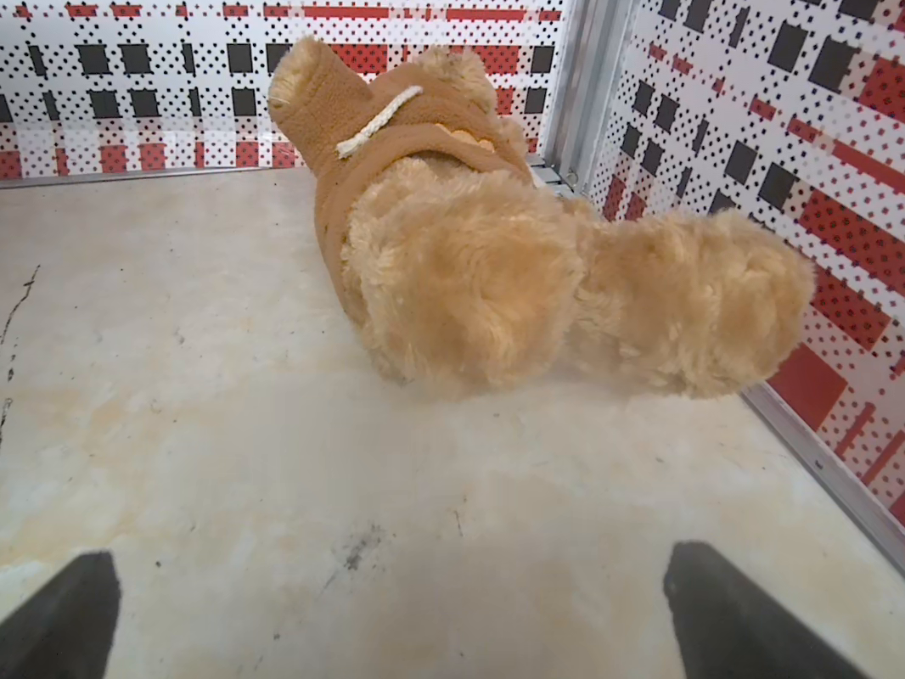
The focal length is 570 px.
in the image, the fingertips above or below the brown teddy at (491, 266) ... below
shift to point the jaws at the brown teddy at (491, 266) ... 2.9 cm right, 1.7 cm up
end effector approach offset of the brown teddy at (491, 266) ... 8.3 cm
